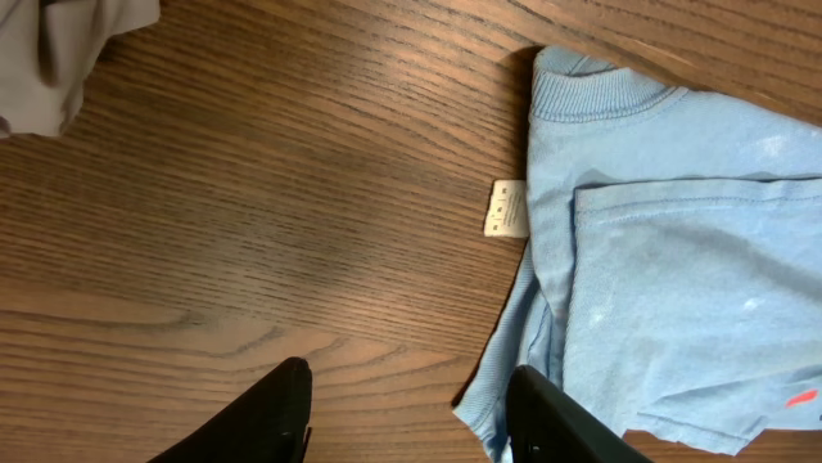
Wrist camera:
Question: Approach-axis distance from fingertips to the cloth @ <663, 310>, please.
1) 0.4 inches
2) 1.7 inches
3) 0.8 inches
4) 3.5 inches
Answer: 4

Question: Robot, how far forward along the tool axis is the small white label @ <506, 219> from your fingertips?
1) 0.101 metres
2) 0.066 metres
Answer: 1

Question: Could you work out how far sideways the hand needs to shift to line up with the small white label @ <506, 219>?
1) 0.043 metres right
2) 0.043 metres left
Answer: 1

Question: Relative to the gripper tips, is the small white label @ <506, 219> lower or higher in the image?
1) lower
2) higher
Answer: 2

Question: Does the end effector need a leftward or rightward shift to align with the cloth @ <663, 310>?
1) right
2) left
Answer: 1

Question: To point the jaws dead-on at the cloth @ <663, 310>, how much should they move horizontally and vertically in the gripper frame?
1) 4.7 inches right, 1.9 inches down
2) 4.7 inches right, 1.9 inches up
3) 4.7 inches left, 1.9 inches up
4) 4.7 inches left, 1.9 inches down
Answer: 1

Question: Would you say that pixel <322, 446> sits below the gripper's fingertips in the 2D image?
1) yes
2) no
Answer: 1

